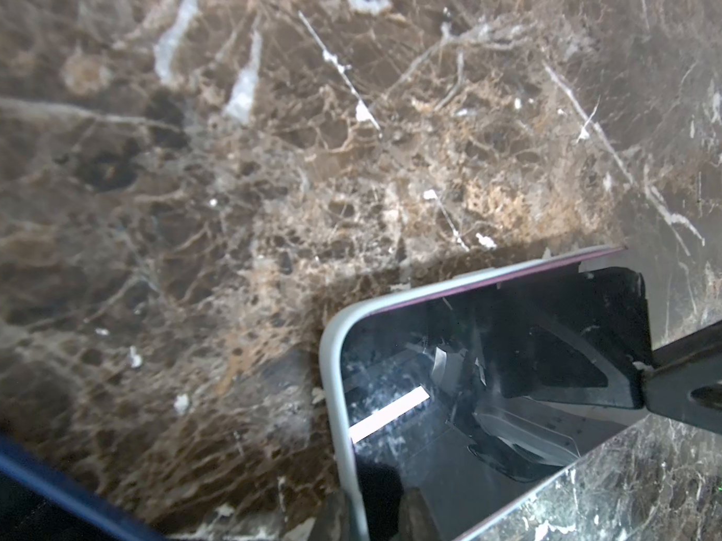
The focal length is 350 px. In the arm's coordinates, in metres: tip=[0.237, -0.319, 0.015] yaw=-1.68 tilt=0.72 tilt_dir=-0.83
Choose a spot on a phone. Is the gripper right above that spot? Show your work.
Phone: at (454, 365)
Spot straight below the gripper: (368, 513)
Error right in the image ≈ 0.028 m
Error up in the image ≈ 0.036 m
Image right, in the arm's axes = (cos(yaw), sin(yaw)) = (cos(-1.68), sin(-1.68)) = (-0.109, -0.994)
Image up, in the arm's axes = (-sin(yaw), cos(yaw)) = (0.994, -0.109)
Move = error right · image right + error up · image up = 0.028 · (-0.109, -0.994) + 0.036 · (0.994, -0.109) = (0.033, -0.032) m
New position = tip + move = (0.237, -0.319) + (0.033, -0.032) = (0.270, -0.351) m
Length of the move = √(0.033² + (-0.032)²) = 0.046 m
Lined up (within 0.02 m)? 0.046 ≥ 0.02, so no
